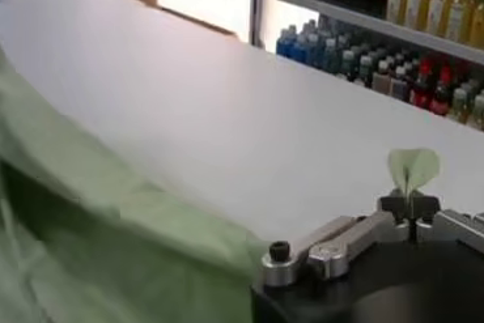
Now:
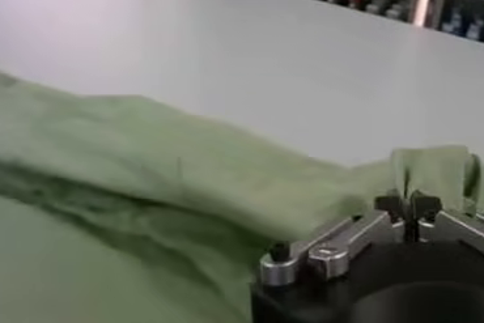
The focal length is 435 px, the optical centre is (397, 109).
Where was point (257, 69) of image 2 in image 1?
[314, 180]
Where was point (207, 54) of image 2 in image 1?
[269, 156]
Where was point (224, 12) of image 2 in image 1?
[299, 107]
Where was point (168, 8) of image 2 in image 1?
[248, 99]
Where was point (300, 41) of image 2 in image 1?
[366, 147]
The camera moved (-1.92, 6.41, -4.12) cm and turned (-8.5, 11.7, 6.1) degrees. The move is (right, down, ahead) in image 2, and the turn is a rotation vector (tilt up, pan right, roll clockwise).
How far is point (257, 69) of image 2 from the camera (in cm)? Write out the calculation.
Match in image 1: (314, 180)
Lens distortion: small
With the camera's turn undone = (314, 180) rotated by (8.5, -11.7, -6.1) degrees = (224, 131)
Shift in y = 131 - 69 = 62 px
Pixels from centre = 131 - 109 = 22 px
Depth = (focal length * move down - pixels from centre * move ahead) / shift = (435 * 6.41 - 22 * (-4.12)) / 62 = (2788.35 - (-90.64)) / 62 = 2878.99 / 62 = 46.4 cm
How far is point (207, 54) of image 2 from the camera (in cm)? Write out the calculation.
Match in image 1: (269, 156)
Lens distortion: small
With the camera's turn undone = (269, 156) rotated by (8.5, -11.7, -6.1) degrees = (169, 112)
Shift in y = 112 - 54 = 58 px
Pixels from centre = 112 - 109 = 3 px
Depth = (focal length * move down - pixels from centre * move ahead) / shift = (435 * 6.41 - 3 * (-4.12)) / 58 = (2788.35 - (-12.36)) / 58 = 2800.71 / 58 = 48.3 cm
